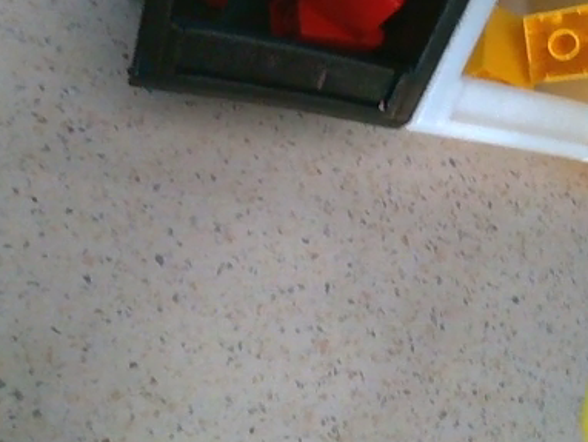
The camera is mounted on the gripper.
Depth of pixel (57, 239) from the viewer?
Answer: 220 mm
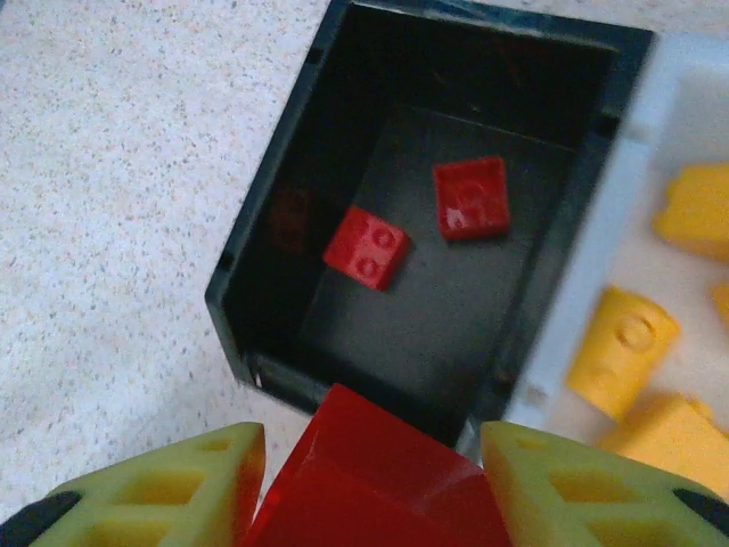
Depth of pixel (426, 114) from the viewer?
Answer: 240 mm
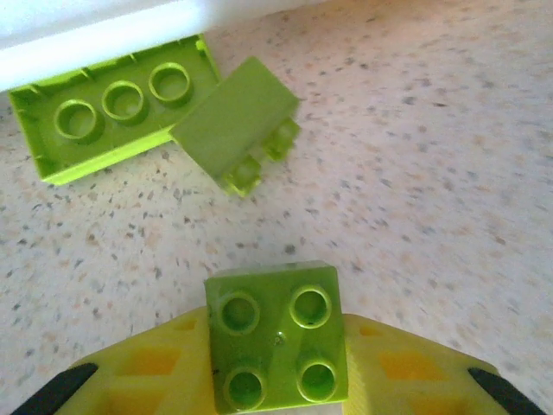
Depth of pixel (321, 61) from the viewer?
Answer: 125 mm
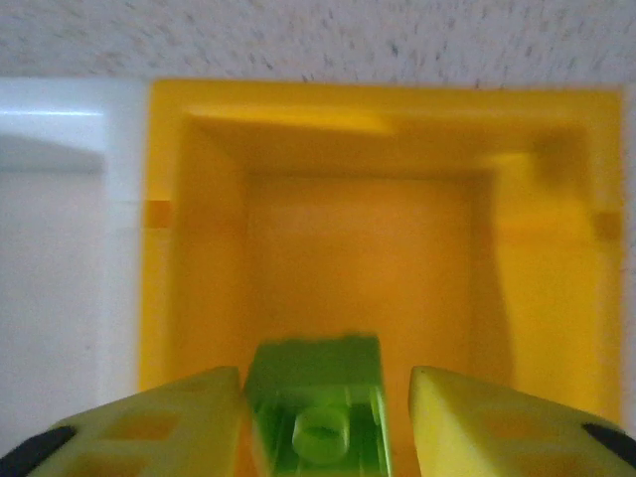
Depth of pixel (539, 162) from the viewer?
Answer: 111 mm
